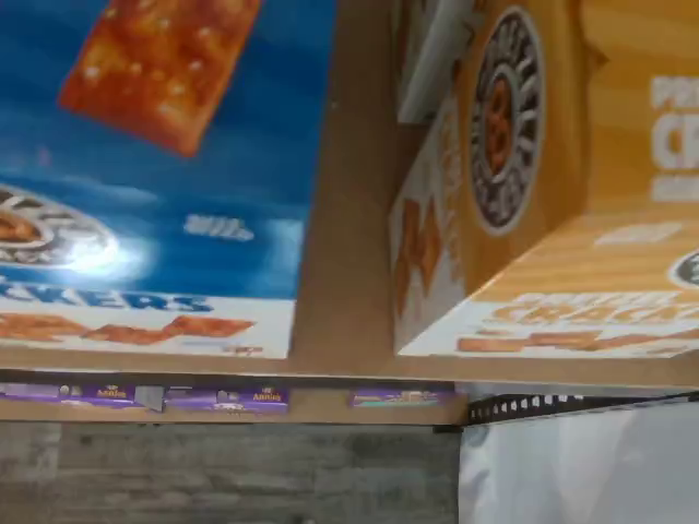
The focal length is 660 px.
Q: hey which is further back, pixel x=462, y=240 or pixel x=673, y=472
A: pixel x=673, y=472
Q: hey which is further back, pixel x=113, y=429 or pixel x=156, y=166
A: pixel x=113, y=429
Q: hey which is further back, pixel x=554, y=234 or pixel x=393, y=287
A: pixel x=393, y=287
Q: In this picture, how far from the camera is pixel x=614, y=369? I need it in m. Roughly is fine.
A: around 0.33 m
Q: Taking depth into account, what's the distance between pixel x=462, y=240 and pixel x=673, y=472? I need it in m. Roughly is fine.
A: around 0.72 m
